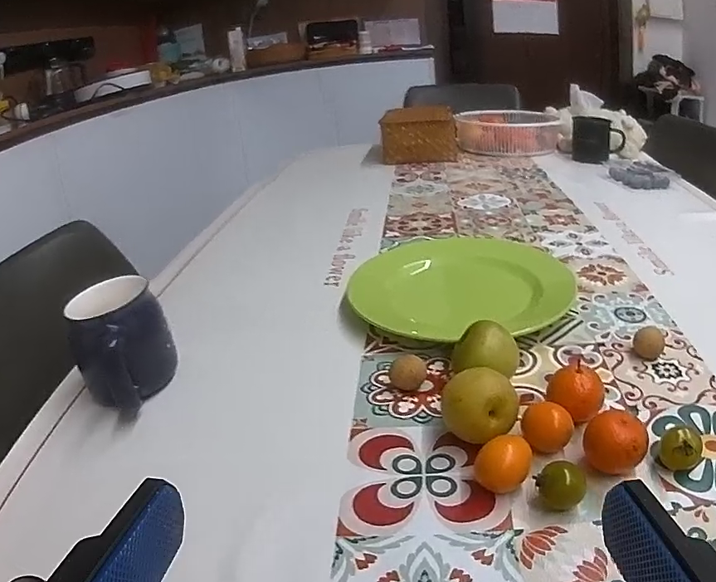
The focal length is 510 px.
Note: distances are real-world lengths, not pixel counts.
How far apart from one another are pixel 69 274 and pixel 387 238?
412 mm

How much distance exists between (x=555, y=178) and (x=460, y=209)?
9.94 inches

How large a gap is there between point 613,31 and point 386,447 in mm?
2565

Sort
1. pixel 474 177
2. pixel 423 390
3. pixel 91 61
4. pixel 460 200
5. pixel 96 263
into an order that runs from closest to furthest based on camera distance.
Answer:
pixel 423 390, pixel 96 263, pixel 460 200, pixel 474 177, pixel 91 61

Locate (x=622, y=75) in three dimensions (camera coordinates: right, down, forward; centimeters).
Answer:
(125.2, -108.1, 208.2)

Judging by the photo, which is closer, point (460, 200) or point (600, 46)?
point (460, 200)

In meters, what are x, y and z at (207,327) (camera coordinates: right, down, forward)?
(-0.154, 0.035, 0.505)

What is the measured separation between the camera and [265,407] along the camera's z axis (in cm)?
37.6

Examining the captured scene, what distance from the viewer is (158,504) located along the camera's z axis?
0.311 ft

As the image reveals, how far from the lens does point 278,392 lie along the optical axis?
391 millimetres

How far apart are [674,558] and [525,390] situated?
0.299m

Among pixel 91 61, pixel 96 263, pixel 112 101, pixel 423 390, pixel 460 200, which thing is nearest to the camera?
pixel 423 390

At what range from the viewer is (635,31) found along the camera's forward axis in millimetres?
1961

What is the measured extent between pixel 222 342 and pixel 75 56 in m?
1.764

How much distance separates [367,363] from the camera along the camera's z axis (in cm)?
41.3

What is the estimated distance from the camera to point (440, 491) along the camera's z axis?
11.12 inches

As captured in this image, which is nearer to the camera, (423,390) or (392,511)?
(392,511)

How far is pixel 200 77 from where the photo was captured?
6.537ft

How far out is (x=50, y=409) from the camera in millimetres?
399

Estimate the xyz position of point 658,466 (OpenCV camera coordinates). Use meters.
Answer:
(0.189, 0.107, 0.267)

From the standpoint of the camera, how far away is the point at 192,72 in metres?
2.101

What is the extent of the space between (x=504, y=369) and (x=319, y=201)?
59.2 centimetres

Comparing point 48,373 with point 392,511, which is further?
point 48,373
